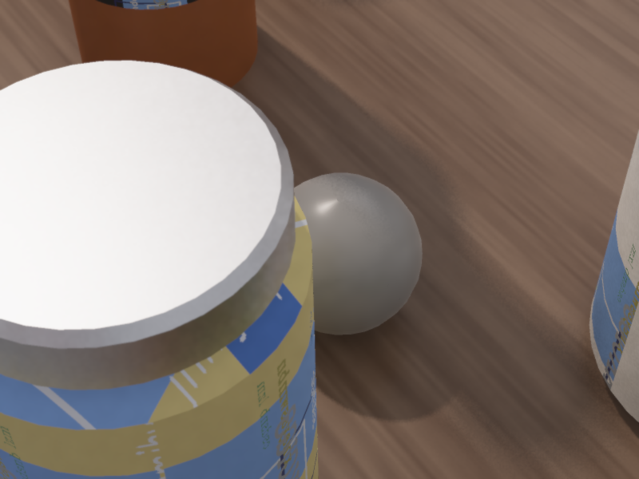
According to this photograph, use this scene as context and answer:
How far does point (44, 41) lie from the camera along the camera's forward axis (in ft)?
1.31

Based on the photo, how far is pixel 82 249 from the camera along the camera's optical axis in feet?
0.59

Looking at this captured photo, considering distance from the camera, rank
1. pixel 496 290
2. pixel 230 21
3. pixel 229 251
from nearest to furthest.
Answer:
pixel 229 251 → pixel 496 290 → pixel 230 21

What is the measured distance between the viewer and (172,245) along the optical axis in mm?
180

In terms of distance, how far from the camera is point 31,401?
182 millimetres

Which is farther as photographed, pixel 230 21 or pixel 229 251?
pixel 230 21

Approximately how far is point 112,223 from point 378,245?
0.12 m

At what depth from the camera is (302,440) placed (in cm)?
22.5

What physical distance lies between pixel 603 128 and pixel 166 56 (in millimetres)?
139

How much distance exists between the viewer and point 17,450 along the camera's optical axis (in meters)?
0.19

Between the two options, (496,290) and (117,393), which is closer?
(117,393)

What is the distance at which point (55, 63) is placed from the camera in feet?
1.29

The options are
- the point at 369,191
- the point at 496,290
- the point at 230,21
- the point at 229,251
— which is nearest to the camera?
the point at 229,251

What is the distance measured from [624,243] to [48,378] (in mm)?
149

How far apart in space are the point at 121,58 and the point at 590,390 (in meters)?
0.17

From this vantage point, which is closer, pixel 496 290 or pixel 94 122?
pixel 94 122

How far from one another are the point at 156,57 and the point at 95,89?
16.2 cm

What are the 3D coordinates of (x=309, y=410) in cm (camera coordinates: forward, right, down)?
(22.4, -0.2, 3.3)

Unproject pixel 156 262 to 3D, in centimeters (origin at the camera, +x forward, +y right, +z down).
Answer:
(17.7, -2.5, 0.3)

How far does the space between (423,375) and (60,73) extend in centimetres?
14.2

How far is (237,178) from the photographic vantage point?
18.9 cm

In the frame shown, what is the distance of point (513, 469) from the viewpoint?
11.42 inches

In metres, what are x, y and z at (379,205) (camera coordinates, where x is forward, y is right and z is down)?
(0.294, 0.015, -0.009)
